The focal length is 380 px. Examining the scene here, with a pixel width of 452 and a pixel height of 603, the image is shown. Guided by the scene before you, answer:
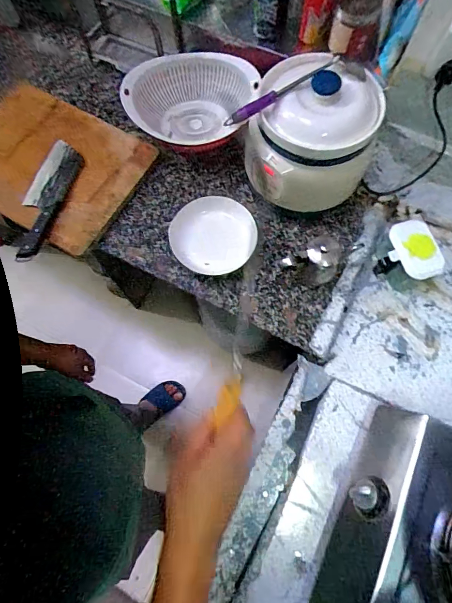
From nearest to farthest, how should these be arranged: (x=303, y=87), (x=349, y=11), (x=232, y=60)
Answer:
(x=303, y=87) < (x=349, y=11) < (x=232, y=60)

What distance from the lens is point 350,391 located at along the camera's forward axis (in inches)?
27.20

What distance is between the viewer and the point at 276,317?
0.725m

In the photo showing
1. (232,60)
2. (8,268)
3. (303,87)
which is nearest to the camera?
(303,87)

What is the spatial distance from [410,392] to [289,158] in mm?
481

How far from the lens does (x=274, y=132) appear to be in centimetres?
62.3

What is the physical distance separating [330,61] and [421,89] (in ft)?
0.579

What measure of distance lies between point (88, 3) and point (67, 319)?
96.1 centimetres

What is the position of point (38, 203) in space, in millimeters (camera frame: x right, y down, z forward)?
(-386, -201, 775)

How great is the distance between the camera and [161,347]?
1.452 m

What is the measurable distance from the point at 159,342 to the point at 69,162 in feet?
2.623

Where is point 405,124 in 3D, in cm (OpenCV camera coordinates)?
(35.5, -34.9, 74.2)

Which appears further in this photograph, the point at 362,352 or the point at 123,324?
the point at 123,324

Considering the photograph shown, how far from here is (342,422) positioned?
2.185 ft

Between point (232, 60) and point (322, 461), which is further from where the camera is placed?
point (232, 60)

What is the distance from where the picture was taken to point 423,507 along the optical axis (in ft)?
1.808

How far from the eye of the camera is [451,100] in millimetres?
651

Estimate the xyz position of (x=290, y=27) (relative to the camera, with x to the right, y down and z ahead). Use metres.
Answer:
(0.123, -0.523, 0.716)

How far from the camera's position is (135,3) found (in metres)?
0.816

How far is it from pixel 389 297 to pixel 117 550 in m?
0.636

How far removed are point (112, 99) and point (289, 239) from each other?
518mm

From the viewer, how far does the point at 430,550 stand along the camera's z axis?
52.3 cm
